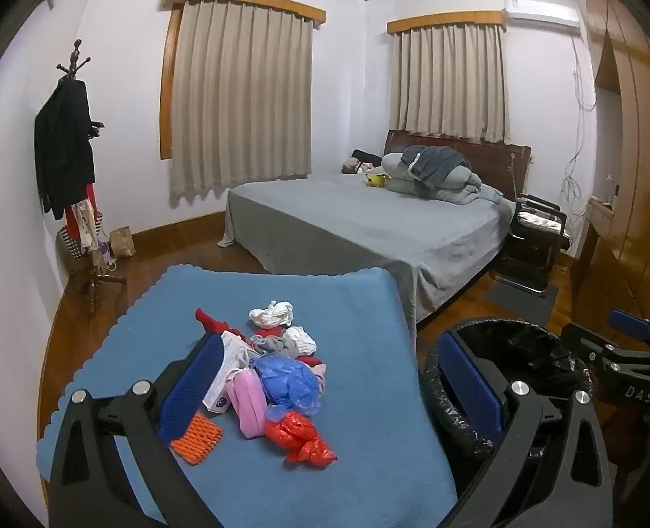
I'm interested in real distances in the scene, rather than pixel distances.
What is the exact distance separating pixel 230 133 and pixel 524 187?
114.34 inches

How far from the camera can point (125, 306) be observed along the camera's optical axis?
4.223 feet

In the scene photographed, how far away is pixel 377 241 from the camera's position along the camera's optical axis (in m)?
1.011

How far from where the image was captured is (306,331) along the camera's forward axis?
460 millimetres

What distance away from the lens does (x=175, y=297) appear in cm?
54.1

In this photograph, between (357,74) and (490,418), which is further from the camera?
(357,74)

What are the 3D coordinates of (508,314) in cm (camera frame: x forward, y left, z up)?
(126.3, -109.7, -30.4)

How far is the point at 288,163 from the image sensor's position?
2741mm

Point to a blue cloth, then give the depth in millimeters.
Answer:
(351, 323), 482 millimeters

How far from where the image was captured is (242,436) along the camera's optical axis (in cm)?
26.6

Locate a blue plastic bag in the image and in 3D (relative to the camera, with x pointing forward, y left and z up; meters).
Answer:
[292, 381], at (0.286, 0.040, -0.139)

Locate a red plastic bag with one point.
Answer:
(302, 440)

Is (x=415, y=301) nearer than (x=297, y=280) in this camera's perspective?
No

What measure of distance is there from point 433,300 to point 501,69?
2.526m

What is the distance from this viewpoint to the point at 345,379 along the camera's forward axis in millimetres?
362

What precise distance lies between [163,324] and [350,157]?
130.35 inches

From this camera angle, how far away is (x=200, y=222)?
2358 millimetres

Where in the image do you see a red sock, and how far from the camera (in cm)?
[211, 321], 36.8 cm

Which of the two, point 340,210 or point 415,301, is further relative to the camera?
point 340,210

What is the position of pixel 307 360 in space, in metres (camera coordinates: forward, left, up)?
(0.377, 0.027, -0.147)

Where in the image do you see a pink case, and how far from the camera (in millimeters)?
(248,402), 269 millimeters

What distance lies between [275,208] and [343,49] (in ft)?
8.972

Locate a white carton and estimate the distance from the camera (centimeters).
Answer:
(228,374), 29.2 centimeters
